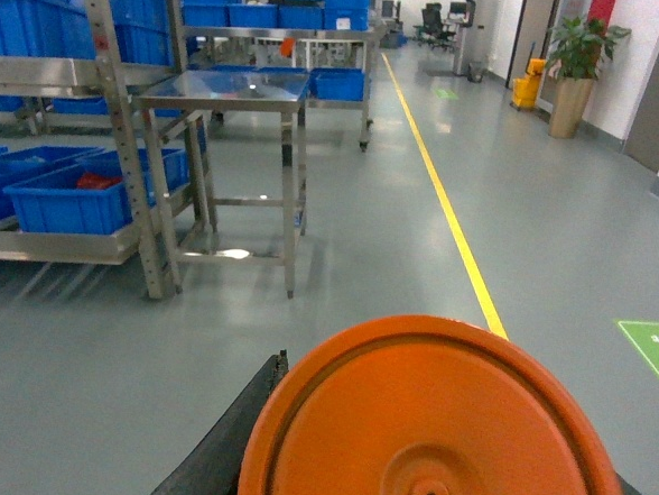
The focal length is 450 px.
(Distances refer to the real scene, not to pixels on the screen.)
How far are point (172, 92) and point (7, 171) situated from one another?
3.011 ft

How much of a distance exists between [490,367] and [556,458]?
20mm

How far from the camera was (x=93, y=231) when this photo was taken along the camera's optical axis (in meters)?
1.537

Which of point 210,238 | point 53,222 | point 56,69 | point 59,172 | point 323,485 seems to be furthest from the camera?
point 210,238

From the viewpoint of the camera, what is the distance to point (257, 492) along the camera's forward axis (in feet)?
0.209

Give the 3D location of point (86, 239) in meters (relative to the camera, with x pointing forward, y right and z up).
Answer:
(1.517, -0.820, 0.026)

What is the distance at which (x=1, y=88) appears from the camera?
1277 millimetres

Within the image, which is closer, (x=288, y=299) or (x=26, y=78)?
(x=26, y=78)

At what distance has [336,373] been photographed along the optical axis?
2.65 inches

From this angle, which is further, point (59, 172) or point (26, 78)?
point (59, 172)

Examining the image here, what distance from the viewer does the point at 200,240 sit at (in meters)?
2.293

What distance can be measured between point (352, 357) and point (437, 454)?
19mm

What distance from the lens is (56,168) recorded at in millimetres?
1967

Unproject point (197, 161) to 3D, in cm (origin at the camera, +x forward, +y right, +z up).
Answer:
(216.3, -62.7, 41.0)

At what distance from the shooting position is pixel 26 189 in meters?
1.491

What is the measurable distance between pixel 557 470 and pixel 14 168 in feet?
7.618

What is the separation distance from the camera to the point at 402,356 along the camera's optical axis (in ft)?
0.220

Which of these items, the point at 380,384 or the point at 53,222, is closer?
the point at 380,384

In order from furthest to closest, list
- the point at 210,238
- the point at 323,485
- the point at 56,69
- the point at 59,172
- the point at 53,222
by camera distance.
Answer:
1. the point at 210,238
2. the point at 59,172
3. the point at 53,222
4. the point at 56,69
5. the point at 323,485

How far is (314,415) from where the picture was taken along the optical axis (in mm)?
67

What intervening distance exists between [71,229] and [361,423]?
5.644 feet

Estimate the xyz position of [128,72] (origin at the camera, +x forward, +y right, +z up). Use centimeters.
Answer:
(151.0, -66.7, 58.0)

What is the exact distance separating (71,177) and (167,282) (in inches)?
22.41
